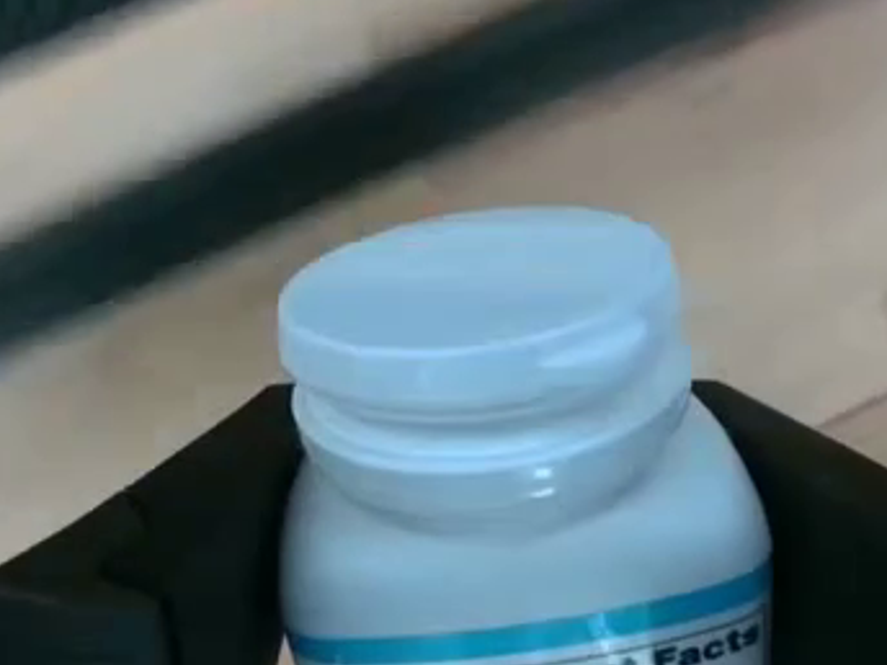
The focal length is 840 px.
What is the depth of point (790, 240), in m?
0.174
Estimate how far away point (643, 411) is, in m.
0.075
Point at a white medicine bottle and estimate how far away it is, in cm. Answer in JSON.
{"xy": [524, 542], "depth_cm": 7.4}
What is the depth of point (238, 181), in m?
0.153
